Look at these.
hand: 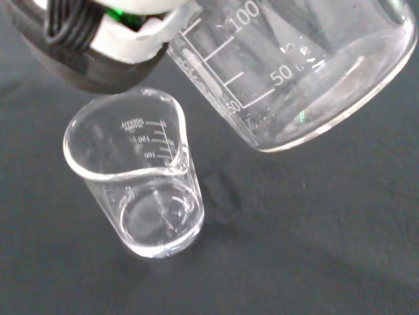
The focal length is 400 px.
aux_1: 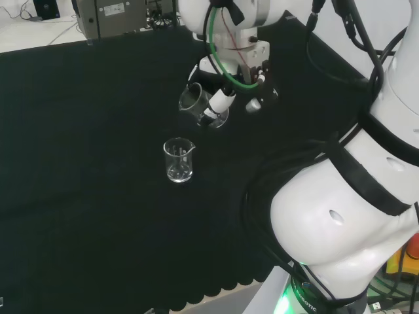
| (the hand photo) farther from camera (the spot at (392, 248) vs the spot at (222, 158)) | The spot at (222, 158). |
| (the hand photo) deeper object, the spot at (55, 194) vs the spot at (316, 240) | The spot at (55, 194). |
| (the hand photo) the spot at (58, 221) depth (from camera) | 315 mm. |
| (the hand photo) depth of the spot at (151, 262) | 283 mm. |
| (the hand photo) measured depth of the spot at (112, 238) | 300 mm. |
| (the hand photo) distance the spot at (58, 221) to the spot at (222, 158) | 139 mm. |
